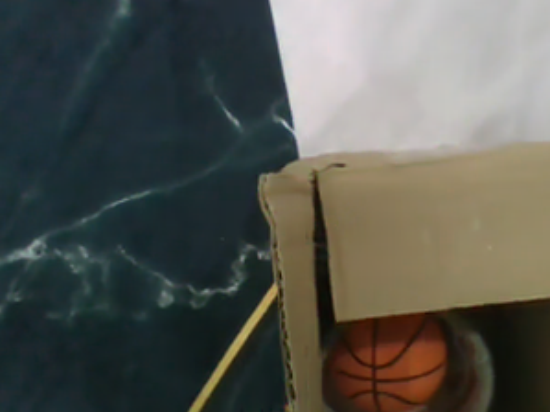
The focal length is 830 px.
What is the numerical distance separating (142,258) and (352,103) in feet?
0.46

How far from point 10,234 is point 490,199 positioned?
0.26 meters

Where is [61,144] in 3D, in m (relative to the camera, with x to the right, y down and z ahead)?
(-0.112, -0.032, 0.437)

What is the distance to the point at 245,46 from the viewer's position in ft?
1.45

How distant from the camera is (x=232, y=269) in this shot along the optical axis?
44.7 cm

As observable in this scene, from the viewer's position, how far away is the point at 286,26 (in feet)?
1.45

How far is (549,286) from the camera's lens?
0.988ft

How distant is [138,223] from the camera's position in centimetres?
44.2

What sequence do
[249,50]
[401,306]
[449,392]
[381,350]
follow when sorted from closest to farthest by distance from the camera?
[401,306] < [381,350] < [449,392] < [249,50]

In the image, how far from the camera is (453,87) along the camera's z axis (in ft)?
1.48

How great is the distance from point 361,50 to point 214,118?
0.09 m

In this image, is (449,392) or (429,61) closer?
(449,392)

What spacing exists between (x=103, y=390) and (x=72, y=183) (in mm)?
111

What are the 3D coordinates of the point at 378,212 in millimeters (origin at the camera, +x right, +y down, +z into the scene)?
(38, 2, 301)

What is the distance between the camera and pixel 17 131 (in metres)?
0.43

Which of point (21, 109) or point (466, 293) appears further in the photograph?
point (21, 109)

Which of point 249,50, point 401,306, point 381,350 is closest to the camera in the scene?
point 401,306

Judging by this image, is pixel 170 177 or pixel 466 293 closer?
pixel 466 293

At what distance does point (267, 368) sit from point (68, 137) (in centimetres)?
16.3

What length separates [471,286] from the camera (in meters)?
0.30

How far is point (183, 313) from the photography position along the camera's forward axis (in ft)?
1.46

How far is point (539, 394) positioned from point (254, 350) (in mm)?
150

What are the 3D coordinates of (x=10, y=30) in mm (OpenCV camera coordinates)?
(-137, -91, 433)
